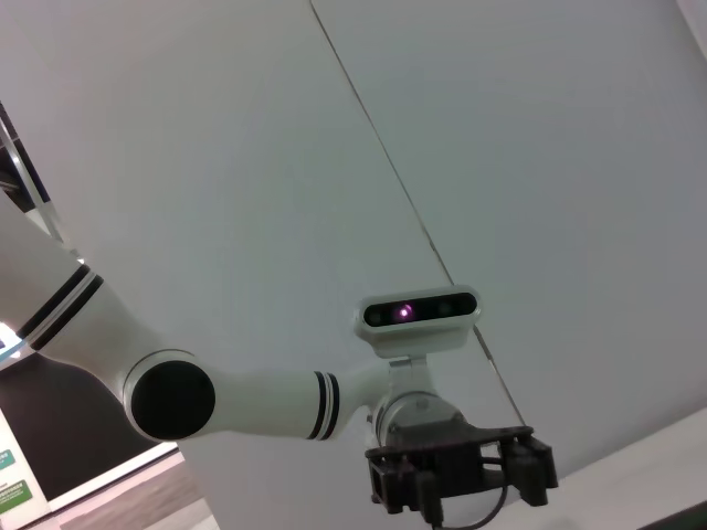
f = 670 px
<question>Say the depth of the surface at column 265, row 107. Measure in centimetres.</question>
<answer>81.3cm.</answer>
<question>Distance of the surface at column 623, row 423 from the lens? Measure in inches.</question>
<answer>33.5in.</answer>
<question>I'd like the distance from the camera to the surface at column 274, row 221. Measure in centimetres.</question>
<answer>82.2cm.</answer>
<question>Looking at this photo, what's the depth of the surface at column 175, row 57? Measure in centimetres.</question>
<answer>80.1cm.</answer>
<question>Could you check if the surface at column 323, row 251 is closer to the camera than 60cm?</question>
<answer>Nope.</answer>
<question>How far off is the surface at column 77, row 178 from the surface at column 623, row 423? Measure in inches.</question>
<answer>29.1in.</answer>
